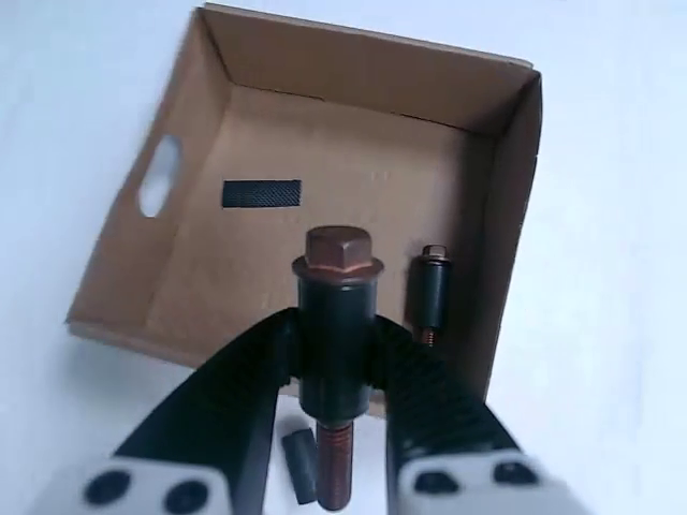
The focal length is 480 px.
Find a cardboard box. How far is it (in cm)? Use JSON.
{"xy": [406, 136], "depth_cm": 30.7}
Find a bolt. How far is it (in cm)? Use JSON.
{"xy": [335, 440], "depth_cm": 13.9}
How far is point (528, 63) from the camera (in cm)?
24.2
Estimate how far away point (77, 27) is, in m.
0.35
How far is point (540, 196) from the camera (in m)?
0.29
